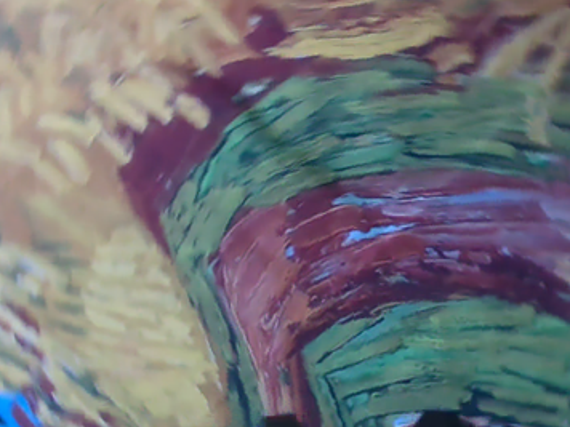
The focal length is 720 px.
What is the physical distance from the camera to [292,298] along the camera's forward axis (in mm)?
426

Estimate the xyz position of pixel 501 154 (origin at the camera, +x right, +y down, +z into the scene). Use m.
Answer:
(0.126, -0.035, 0.409)

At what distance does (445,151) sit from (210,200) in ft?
0.465

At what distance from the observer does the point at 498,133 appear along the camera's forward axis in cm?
41.0

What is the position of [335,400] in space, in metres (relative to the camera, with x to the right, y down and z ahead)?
(0.029, 0.109, 0.421)

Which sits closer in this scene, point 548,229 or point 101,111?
point 548,229

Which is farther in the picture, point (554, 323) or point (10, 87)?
point (10, 87)

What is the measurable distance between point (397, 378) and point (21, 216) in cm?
24.3

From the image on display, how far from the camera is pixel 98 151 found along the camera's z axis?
1.469 feet

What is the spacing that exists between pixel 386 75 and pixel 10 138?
0.227 m

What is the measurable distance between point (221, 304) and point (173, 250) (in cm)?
4.3

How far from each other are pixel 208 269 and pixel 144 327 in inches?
2.00

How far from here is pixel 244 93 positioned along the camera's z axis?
43.4cm

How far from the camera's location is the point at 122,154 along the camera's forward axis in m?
0.445

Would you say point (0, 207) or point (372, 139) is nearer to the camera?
point (372, 139)

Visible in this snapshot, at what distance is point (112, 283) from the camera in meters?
0.443

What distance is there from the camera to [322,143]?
427 millimetres

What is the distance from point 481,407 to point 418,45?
214 mm

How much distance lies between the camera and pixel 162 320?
1.436 feet

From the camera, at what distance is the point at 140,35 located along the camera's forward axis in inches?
17.56

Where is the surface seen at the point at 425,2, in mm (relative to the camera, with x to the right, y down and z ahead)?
(82, -124, 420)
